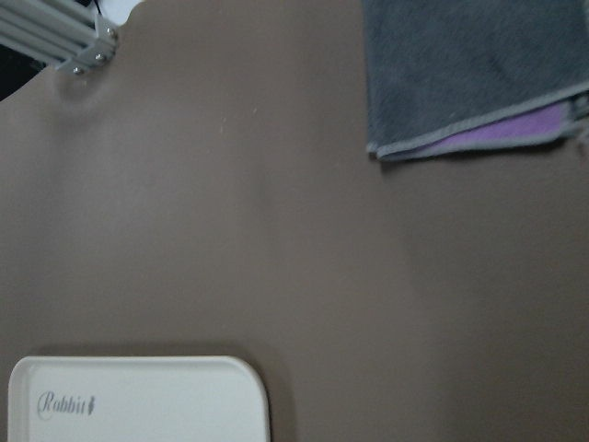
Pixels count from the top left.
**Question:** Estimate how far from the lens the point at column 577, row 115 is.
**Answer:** 20.5 cm

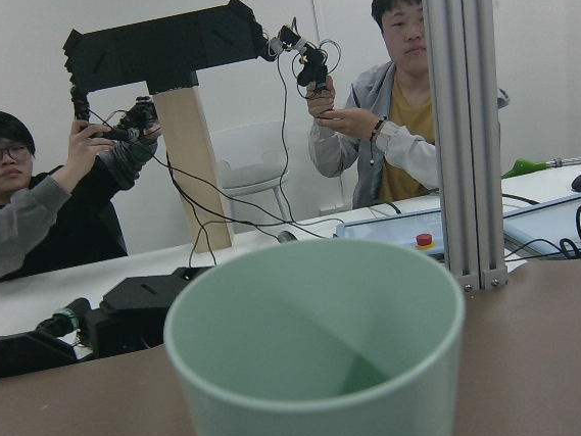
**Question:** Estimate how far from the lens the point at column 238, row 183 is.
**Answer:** 209.6 cm

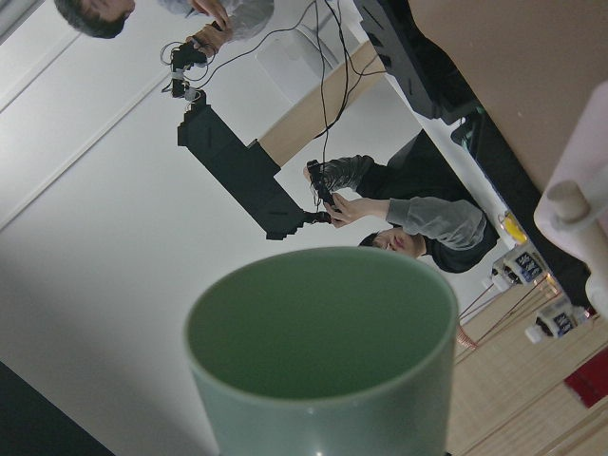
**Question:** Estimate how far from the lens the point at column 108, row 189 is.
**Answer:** 239.6 cm

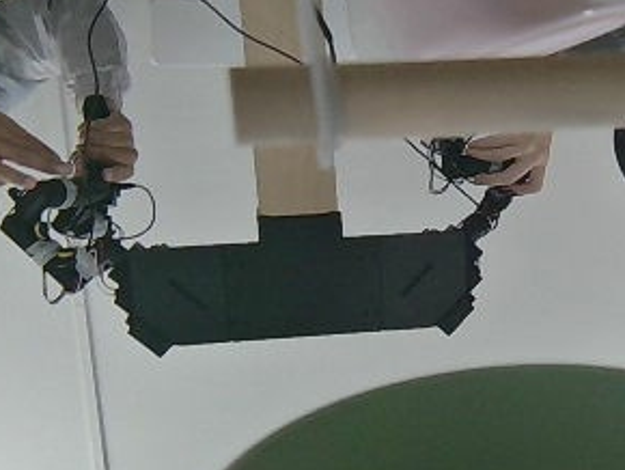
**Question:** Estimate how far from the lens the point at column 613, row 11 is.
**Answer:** 19.1 cm

